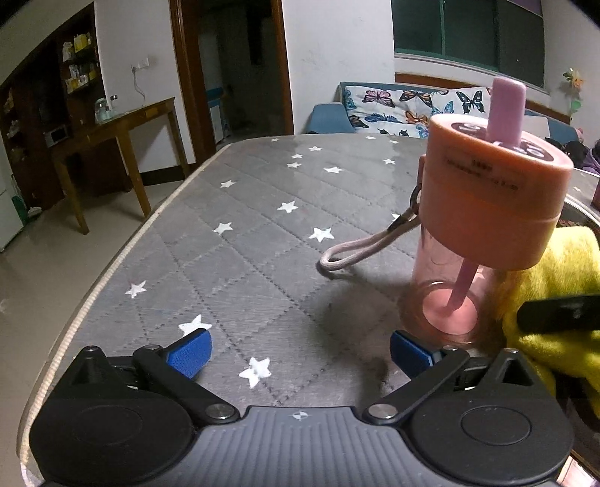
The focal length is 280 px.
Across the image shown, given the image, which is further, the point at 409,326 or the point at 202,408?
the point at 409,326

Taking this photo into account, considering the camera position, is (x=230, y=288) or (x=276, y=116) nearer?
(x=230, y=288)

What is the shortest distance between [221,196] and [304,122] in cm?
190.2

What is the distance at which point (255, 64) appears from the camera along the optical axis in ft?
10.777

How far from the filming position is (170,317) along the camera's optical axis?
204 mm

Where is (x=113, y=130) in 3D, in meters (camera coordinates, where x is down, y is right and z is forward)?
(-0.825, -1.167, 1.277)

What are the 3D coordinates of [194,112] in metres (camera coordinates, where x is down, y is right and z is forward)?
(-1.255, -0.897, 1.947)

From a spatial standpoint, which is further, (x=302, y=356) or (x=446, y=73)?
(x=446, y=73)

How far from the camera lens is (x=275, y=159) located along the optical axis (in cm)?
46.6

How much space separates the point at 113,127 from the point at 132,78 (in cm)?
95.0

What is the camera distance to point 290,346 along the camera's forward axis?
181mm

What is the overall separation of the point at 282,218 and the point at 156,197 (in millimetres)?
2256

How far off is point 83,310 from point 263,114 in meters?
4.210

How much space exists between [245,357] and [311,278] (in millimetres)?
85

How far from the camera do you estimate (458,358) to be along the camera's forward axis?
0.084 metres

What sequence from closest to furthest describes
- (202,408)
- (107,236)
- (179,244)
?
1. (202,408)
2. (179,244)
3. (107,236)

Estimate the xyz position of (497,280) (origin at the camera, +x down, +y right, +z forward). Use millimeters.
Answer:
(8, 102, 120)

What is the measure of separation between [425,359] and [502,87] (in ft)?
0.410

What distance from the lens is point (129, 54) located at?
153.7cm

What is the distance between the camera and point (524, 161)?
0.244ft

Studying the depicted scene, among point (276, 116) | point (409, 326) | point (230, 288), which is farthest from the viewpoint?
point (276, 116)

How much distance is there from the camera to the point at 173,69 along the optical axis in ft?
5.503

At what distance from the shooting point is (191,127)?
6.666 ft
